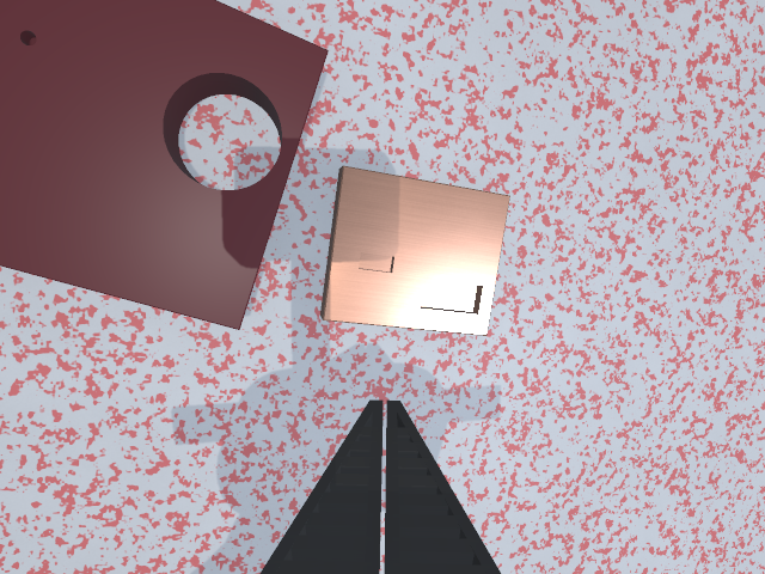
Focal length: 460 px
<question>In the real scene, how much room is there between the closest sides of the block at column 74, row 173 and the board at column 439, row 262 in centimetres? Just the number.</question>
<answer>2</answer>
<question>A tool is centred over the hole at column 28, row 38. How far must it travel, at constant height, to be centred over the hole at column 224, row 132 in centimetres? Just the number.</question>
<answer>6</answer>
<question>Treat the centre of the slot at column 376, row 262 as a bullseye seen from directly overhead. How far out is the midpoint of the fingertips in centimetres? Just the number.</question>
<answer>4</answer>
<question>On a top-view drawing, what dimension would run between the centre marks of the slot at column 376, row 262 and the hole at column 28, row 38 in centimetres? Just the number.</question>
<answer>13</answer>
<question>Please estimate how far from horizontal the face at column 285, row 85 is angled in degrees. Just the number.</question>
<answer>0</answer>
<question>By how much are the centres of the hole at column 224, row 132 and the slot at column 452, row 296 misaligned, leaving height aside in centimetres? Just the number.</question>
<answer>10</answer>
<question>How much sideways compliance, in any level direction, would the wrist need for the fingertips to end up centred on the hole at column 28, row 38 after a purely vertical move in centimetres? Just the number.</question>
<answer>15</answer>
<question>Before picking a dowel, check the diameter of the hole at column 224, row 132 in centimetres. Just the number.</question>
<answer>4</answer>
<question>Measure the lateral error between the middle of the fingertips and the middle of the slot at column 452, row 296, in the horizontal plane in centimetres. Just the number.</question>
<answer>5</answer>
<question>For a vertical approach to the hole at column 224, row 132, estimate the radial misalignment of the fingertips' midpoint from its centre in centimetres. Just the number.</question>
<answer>10</answer>
